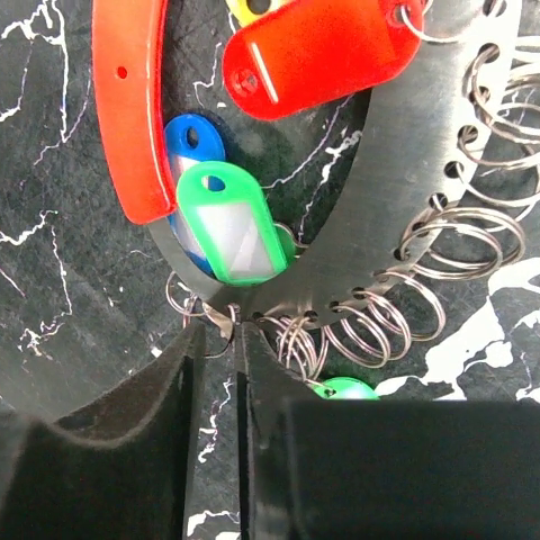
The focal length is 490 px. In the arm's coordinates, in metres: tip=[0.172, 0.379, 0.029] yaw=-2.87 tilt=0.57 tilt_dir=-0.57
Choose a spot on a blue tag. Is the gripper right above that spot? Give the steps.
Blue tag: pixel (194, 141)
Where the gripper would land: (228, 319)
Gap right in the image ≈ -0.008 m
Gap up in the image ≈ 0.056 m
Image right, in the arm's axes = (cos(yaw), sin(yaw)) = (cos(-2.87), sin(-2.87)) = (-0.963, -0.268)
Image up, in the arm's axes = (-sin(yaw), cos(yaw)) = (0.268, -0.963)
Move = gap right * image right + gap up * image up = -0.008 * (-0.963, -0.268) + 0.056 * (0.268, -0.963) = (0.023, -0.052) m
Goal = tip + move = (0.172, 0.379) + (0.023, -0.052) = (0.195, 0.327) m
Distance to move = sqrt(0.023^2 + (-0.052)^2) = 0.057 m
Lined up (within 0.02 m)? 0.057 >= 0.02, so no
